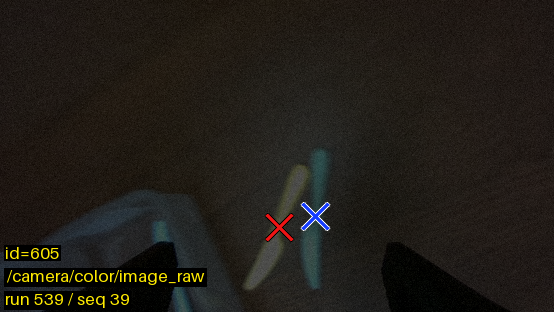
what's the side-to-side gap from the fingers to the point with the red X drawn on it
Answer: right by 0.2 inches
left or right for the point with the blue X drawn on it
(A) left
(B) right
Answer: B
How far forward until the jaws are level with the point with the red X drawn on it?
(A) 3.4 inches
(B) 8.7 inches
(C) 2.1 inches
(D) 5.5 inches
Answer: B
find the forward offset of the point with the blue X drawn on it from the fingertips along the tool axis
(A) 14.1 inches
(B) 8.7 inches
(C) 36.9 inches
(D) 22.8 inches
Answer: B
